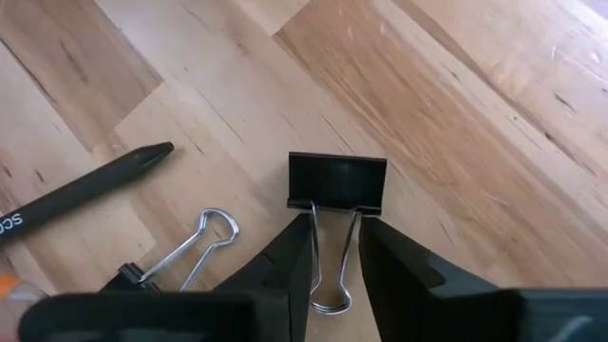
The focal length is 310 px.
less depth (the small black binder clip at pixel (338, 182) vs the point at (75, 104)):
small black binder clip at pixel (338, 182)
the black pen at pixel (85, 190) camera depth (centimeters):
11.8
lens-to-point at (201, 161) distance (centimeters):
12.2
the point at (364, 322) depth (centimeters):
10.7
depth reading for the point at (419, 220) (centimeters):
10.9
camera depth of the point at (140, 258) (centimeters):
11.9
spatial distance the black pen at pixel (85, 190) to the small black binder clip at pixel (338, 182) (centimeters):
9.7
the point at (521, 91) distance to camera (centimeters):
11.0
